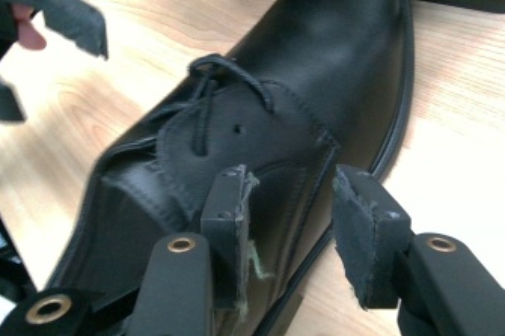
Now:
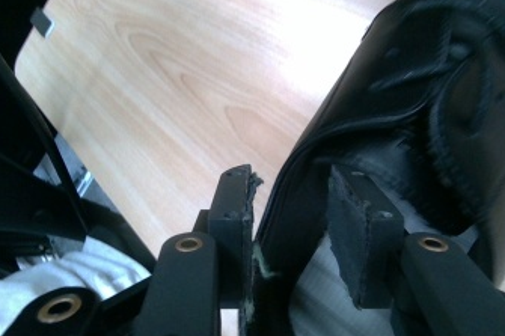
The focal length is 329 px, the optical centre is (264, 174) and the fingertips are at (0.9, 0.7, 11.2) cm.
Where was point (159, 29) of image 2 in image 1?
[83, 88]
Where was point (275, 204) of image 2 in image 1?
[84, 224]
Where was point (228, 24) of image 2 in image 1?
[137, 84]
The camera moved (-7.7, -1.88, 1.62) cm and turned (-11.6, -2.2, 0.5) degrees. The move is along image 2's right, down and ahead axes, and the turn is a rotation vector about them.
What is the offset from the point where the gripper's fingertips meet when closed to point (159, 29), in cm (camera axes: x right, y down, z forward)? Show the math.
Match in image 1: (83, 88)
Lens distortion: small
Without the rotation = (83, 88) rotated by (11.6, 2.2, -0.5) degrees = (85, 16)
Parallax in x = 85 - 159 = -74 px
Pixels from centre = 85 - 264 = -179 px
Depth = (focal length × move right - pixels from centre × move ahead) / parallax = (329 × (-7.7) - (-179) × 1.62) / (-74) = (-2533.3 - (-289.98)) / (-74) = -2243.32 / (-74) = 30.3 cm
Right of the camera ≈ -9.8 cm
Down from the camera ≈ -13.5 cm
From the fingertips = (right, down, depth) - fingertips = (-9.8, -13.5, 30.3) - (0.9, 0.7, 11.2) = (-10.7, -14.2, 19.1) cm
Is that point where the fingertips would close? no
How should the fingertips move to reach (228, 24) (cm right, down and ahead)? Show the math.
Match in image 1: (137, 84)
Lens distortion: small
Without the rotation = (137, 84) rotated by (11.6, 2.2, -0.5) degrees = (141, 10)
Parallax in x = 141 - 228 = -87 px
Pixels from centre = 141 - 264 = -123 px
Depth = (focal length × move right - pixels from centre × move ahead) / parallax = (329 × (-7.7) - (-123) × 1.62) / (-87) = (-2533.3 - (-199.26)) / (-87) = -2334.04 / (-87) = 26.8 cm
Right of the camera = (x - centre x) × depth / focal length = (228 - 264) × 26.8 / 329 = -2.9 cm
Down from the camera = (y - centre y) × depth / focal length = (24 - 174) × 26.8 / 329 = -12.2 cm
From the fingertips = (right, down, depth) - fingertips = (-2.9, -12.2, 26.8) - (0.9, 0.7, 11.2) = (-3.8, -12.9, 15.6) cm
Is that point where the fingertips would close? no
